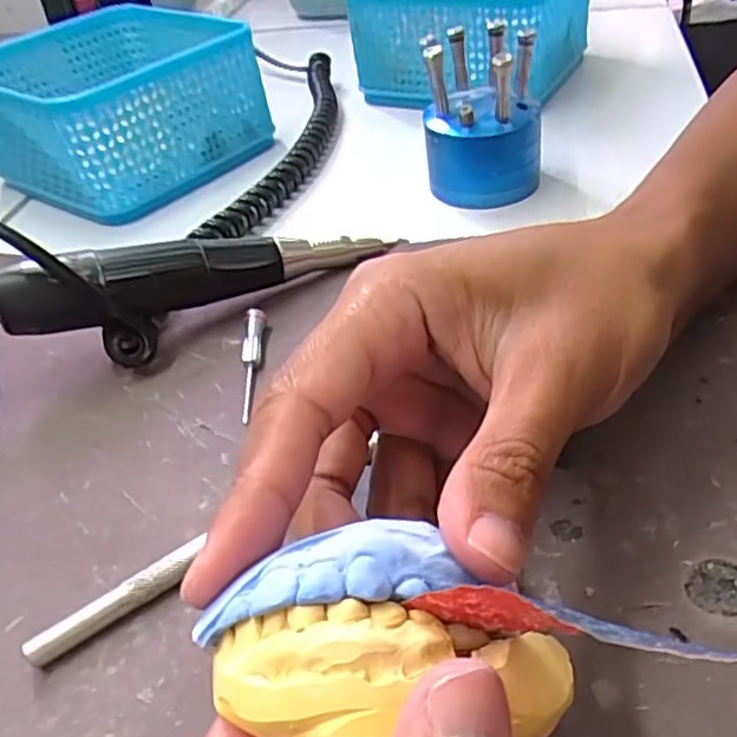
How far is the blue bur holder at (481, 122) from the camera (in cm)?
34.2
